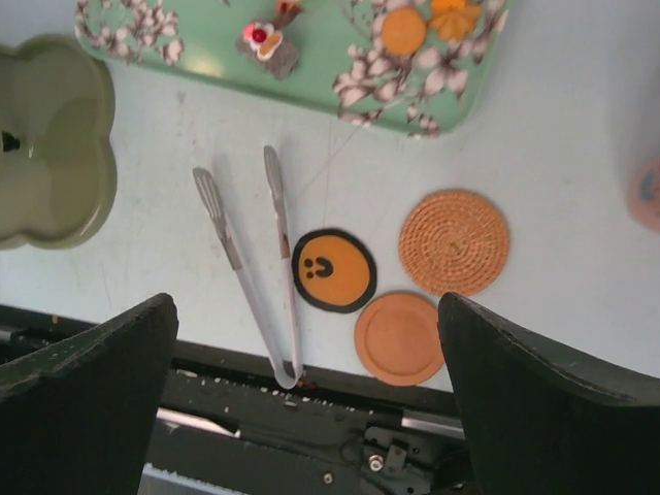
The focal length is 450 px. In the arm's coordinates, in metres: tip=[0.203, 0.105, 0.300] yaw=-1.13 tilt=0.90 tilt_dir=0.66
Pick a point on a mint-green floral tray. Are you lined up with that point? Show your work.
Mint-green floral tray: pixel (410, 93)
Where the gripper would land if it went straight down: (389, 261)
Offset right in the image ≈ 0.022 m
Offset up in the image ≈ 0.160 m
Image right, in the arm's axes = (cos(yaw), sin(yaw)) = (cos(-1.13), sin(-1.13)) = (0.427, -0.904)
Image up, in the arm's axes = (-sin(yaw), cos(yaw)) = (0.904, 0.427)
Move = offset right × image right + offset up × image up = 0.022 × (0.427, -0.904) + 0.160 × (0.904, 0.427) = (0.154, 0.048) m
Target = tip + move = (0.203, 0.105) + (0.154, 0.048) = (0.357, 0.153) m
Distance to move = √(0.154² + 0.048²) = 0.161 m
Lined up (within 0.02 m)? 0.161 ≥ 0.02, so no
